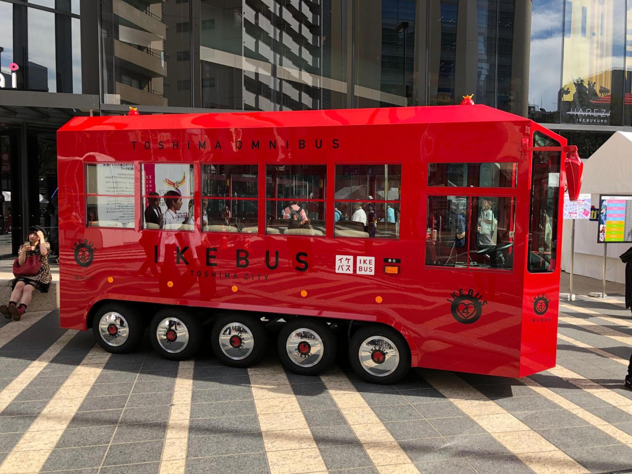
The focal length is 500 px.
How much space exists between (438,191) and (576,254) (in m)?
10.5

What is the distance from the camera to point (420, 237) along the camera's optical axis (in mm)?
5070

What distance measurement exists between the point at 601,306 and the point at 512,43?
8610 millimetres

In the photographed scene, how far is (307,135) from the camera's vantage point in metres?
5.42

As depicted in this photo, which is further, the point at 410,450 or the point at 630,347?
the point at 630,347

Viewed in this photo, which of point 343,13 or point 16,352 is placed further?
point 343,13

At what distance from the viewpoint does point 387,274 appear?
5.19m

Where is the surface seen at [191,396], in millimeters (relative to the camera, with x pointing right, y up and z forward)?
(-1264, -1620, 5070)

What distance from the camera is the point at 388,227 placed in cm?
519

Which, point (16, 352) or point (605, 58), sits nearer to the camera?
point (16, 352)

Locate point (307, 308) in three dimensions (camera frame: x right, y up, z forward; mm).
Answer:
(-92, -784, 5465)

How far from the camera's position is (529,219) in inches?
189

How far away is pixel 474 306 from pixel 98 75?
11674mm

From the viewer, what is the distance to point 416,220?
507 cm

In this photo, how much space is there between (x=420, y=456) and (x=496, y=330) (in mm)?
1610

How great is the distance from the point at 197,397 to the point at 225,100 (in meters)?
9.98

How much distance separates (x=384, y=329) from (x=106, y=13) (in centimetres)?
1182

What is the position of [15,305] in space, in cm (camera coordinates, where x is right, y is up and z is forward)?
(-488, -112, 812)

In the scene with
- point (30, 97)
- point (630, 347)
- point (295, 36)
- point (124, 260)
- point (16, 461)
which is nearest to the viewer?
point (16, 461)

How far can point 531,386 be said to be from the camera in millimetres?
5520

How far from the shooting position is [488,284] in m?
4.93

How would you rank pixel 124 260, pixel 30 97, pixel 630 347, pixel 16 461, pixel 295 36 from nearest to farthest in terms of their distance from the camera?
1. pixel 16 461
2. pixel 124 260
3. pixel 630 347
4. pixel 30 97
5. pixel 295 36

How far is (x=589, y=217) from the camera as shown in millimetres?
11719
